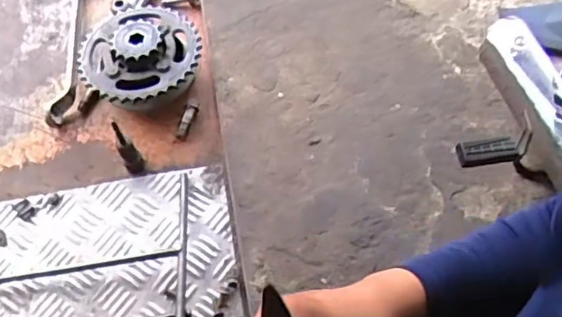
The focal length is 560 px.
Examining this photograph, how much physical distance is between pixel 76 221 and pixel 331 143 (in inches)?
24.39

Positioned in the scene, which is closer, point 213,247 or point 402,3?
point 213,247

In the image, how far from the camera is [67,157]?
0.653m

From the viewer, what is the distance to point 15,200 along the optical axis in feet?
2.039

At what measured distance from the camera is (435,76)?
3.934 feet

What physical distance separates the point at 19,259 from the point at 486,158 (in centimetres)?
72.2

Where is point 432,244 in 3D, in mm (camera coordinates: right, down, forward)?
(270, 153, 1004)

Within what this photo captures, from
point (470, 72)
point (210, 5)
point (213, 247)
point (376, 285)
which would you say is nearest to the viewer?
point (376, 285)

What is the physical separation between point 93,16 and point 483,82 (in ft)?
2.631

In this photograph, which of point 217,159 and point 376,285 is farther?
point 217,159

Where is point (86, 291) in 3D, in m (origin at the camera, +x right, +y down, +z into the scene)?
(-0.197, 0.135, 0.570)

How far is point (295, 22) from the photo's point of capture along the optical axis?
130.9cm

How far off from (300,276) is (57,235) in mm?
494

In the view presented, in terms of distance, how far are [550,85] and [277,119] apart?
51.4cm

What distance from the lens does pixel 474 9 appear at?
1.296 metres

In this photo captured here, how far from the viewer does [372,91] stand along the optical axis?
119.5 centimetres

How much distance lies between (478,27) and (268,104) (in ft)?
1.662

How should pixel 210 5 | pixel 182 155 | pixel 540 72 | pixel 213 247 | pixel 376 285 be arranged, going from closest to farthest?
pixel 376 285 → pixel 213 247 → pixel 182 155 → pixel 540 72 → pixel 210 5

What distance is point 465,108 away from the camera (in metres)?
1.157

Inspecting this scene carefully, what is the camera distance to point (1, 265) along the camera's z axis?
59.1 cm

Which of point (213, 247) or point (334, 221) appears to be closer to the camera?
point (213, 247)

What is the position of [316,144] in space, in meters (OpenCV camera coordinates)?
(0.071, -0.029, 1.130)

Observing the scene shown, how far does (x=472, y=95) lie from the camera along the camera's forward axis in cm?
117.1
